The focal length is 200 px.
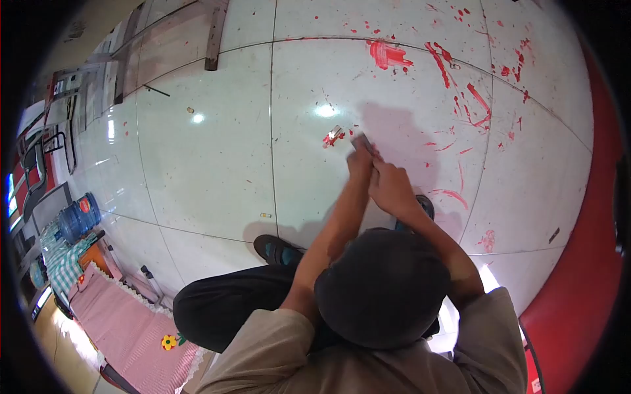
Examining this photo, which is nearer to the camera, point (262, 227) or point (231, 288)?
point (231, 288)

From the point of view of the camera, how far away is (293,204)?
1.864 ft

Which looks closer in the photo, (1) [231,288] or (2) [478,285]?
(2) [478,285]

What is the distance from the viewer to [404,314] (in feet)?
0.774

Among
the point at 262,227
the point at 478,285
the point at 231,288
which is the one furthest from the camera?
the point at 262,227

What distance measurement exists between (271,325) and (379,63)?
56.2 centimetres

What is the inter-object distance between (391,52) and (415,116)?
173 mm

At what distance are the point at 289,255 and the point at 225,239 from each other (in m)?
0.260

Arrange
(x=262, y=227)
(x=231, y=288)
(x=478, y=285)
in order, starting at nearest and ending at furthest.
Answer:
1. (x=478, y=285)
2. (x=231, y=288)
3. (x=262, y=227)

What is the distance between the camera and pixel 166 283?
1037 millimetres

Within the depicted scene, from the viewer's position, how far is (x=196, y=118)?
0.478m

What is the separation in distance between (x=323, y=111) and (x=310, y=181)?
0.186 metres

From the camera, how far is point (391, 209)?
322 millimetres

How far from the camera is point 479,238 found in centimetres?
54.7

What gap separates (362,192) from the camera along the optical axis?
1.249 ft

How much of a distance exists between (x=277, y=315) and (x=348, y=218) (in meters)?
0.211

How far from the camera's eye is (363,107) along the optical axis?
43.0 cm

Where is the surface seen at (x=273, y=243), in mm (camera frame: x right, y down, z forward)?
(-148, 117, 604)

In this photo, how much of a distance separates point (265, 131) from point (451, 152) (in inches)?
19.44

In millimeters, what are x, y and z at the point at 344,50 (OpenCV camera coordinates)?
(55, -368, 372)

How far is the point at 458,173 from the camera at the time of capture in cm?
46.3

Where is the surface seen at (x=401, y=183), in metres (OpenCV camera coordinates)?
(0.137, -0.038, 0.326)
